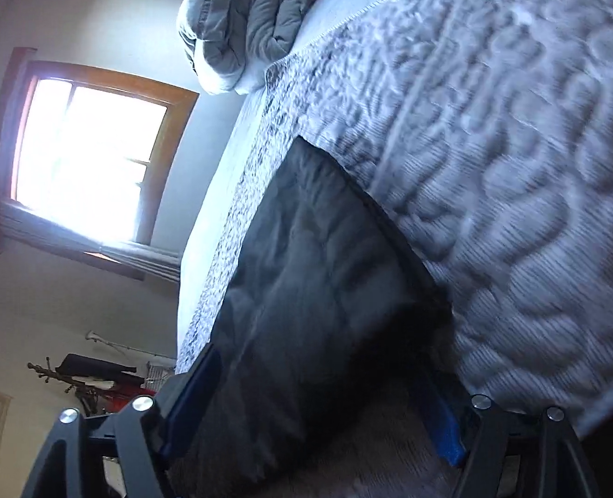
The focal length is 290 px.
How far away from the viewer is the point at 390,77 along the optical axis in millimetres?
177

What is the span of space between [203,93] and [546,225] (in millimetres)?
2446

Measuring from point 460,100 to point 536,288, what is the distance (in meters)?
0.10

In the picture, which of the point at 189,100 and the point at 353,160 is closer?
the point at 353,160

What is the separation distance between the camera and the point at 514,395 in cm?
6.7

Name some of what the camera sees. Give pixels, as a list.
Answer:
- window [88, 158]

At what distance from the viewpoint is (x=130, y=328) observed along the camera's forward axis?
2.67 meters

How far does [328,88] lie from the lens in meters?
0.29

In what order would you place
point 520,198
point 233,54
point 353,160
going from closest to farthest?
point 520,198
point 353,160
point 233,54

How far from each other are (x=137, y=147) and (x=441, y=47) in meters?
2.62

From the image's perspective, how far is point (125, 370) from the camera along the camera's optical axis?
6.544ft

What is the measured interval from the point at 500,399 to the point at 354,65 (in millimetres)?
299

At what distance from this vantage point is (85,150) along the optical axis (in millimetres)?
1887

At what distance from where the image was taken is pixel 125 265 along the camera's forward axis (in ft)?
7.91

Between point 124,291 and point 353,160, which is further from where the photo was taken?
point 124,291

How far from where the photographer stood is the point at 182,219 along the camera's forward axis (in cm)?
237.3

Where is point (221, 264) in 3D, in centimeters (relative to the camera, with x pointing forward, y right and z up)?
(66.6, -20.6, -3.5)

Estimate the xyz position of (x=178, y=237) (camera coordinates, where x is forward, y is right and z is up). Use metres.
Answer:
(2.437, -1.181, 0.123)
